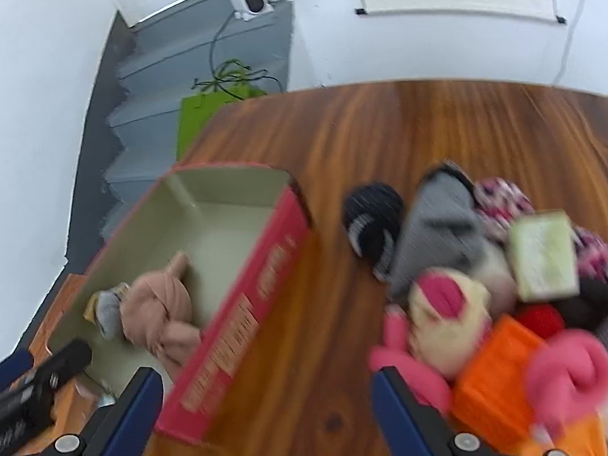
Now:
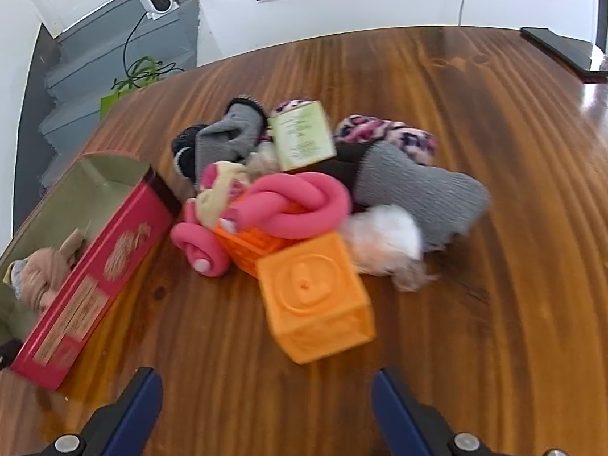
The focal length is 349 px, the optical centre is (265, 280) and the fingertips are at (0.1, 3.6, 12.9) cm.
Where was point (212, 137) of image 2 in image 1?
[435, 228]
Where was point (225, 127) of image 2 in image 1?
[455, 219]
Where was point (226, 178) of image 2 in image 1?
[475, 311]
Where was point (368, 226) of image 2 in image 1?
out of view
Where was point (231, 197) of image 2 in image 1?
[479, 339]
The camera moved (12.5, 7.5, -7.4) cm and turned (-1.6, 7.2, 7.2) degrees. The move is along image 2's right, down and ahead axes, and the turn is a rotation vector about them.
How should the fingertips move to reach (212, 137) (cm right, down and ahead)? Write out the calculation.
In image 1: (435, 228)
Lens distortion: too large to triangulate
Estimated depth ≈ 29.1 cm
Right of the camera ≈ -4.7 cm
Down from the camera ≈ -12.8 cm
Offset = (right, down, depth) − fingertips = (-4.7, -12.8, 29.1) − (0.1, 3.6, 12.9) = (-4.8, -16.4, 16.2) cm
Is that point where the fingertips would close? no
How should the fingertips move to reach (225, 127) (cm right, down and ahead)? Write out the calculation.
In image 1: (455, 219)
Lens distortion: too large to triangulate
Estimated depth ≈ 28.3 cm
Right of the camera ≈ -3.5 cm
Down from the camera ≈ -13.3 cm
Offset = (right, down, depth) − fingertips = (-3.5, -13.3, 28.3) − (0.1, 3.6, 12.9) = (-3.6, -16.9, 15.4) cm
Is that point where the fingertips would close? no
